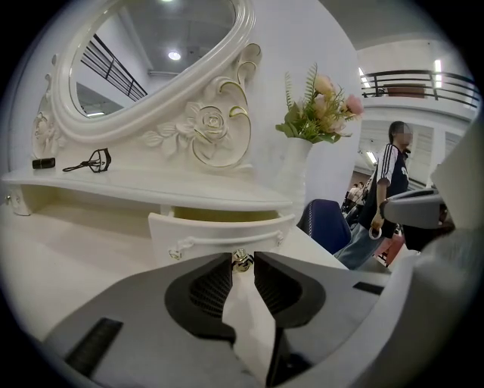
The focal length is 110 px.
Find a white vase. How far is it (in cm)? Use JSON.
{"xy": [290, 182], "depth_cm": 21.7}
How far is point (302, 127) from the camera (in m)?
0.180
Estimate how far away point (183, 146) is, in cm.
19.4
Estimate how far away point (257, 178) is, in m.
0.299
